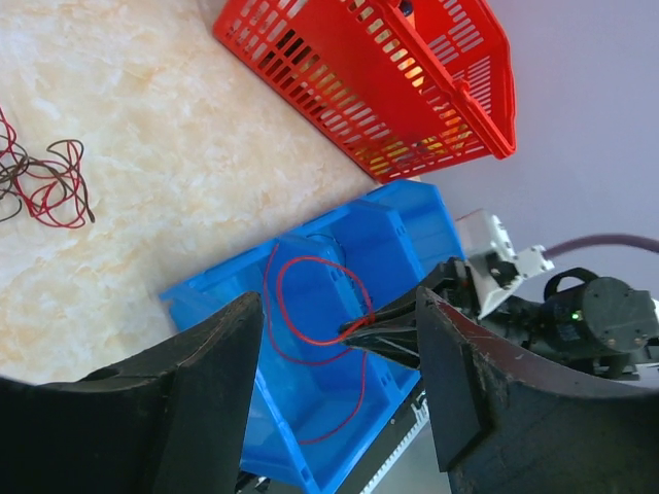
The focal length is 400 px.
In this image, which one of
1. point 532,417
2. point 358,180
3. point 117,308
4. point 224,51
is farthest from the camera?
point 358,180

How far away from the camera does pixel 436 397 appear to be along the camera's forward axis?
11.5 centimetres

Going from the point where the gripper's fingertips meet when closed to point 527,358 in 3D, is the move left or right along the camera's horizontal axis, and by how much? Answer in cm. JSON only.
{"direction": "right", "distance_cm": 4.0}

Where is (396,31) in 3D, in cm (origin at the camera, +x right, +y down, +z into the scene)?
(7.3, -25.3, 46.8)

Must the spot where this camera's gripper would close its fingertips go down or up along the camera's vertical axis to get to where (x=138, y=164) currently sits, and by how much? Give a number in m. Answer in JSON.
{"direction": "up", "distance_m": 0.111}

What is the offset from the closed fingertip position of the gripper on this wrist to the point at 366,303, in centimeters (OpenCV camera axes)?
(4.8, 6.7, 47.9)

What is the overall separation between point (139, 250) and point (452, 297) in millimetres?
315

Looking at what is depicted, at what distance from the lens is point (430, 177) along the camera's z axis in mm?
917

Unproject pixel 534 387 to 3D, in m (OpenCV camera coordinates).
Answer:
(0.031, 0.021, 0.061)

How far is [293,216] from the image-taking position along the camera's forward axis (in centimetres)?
58.3

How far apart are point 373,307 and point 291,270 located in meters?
0.191

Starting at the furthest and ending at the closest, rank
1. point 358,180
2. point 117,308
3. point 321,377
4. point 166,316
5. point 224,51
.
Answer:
point 358,180
point 224,51
point 321,377
point 166,316
point 117,308

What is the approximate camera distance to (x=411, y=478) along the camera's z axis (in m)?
0.608

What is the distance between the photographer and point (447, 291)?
13.06 inches

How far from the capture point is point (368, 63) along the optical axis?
52.8cm

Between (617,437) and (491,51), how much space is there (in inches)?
33.07

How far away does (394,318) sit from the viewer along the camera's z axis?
365mm

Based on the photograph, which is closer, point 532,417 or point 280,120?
point 532,417

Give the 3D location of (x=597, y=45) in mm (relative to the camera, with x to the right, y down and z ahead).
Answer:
(446, -342, 674)

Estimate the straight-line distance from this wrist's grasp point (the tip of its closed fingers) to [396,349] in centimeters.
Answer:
24.7

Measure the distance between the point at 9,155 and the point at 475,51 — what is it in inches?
29.45

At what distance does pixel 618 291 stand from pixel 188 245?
0.413 meters

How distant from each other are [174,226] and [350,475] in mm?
383

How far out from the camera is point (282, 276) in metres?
0.492

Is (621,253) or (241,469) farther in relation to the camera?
(621,253)

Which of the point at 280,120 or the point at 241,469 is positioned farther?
the point at 280,120

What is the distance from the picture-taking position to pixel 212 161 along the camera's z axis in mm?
510
